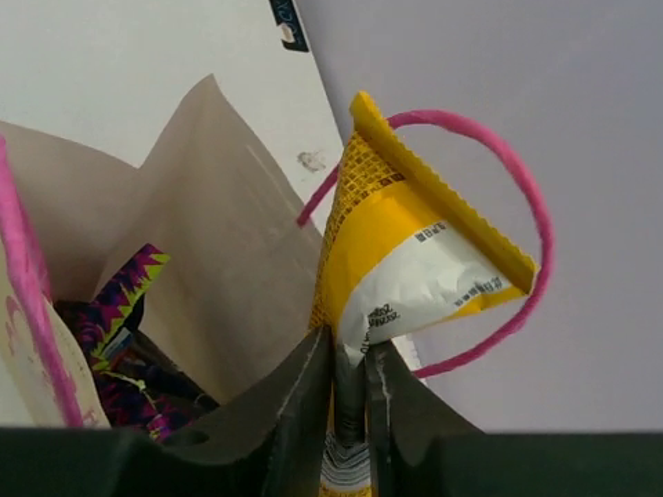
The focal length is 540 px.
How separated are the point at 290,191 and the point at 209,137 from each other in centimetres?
4.4

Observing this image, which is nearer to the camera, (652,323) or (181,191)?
(181,191)

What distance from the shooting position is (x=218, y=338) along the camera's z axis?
1.133ft

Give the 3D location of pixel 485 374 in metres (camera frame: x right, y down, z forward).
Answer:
(0.143, 0.117, 0.486)

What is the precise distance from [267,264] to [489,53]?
308 mm

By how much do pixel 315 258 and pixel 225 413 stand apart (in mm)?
159

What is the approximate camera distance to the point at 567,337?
411 millimetres

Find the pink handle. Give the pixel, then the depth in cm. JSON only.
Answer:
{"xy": [540, 217], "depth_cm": 42.2}

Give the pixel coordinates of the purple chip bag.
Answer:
[123,333]

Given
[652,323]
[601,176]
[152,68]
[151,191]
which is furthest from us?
[152,68]

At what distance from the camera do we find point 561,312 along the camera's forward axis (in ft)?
1.360

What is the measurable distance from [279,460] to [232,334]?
264 millimetres

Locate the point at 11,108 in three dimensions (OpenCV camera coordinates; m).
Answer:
(-0.262, -0.114, 0.468)

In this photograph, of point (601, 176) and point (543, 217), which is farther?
point (543, 217)

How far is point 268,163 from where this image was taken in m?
0.244

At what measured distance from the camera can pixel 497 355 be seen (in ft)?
1.547

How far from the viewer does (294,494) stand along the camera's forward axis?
0.085 m

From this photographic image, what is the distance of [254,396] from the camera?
9.3 cm

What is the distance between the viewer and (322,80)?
0.676 m
